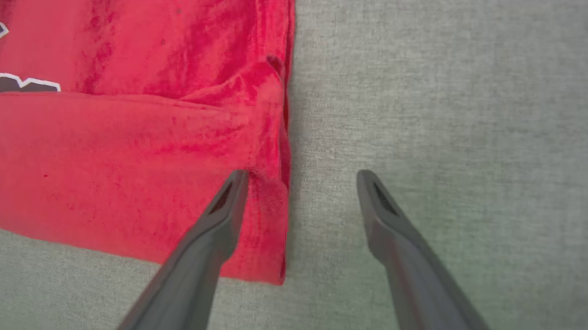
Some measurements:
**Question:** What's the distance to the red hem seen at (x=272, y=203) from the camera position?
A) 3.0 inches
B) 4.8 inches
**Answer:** B

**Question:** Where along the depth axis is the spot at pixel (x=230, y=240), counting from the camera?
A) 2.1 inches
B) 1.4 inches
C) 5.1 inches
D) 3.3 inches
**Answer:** D

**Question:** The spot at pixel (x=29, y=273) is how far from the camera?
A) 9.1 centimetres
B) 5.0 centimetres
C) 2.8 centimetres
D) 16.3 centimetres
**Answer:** D

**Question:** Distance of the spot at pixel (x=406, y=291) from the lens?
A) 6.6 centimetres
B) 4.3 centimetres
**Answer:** A

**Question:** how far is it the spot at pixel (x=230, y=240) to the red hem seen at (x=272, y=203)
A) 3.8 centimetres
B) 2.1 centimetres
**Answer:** A

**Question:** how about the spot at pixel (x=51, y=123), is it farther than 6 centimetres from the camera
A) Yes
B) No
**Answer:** A

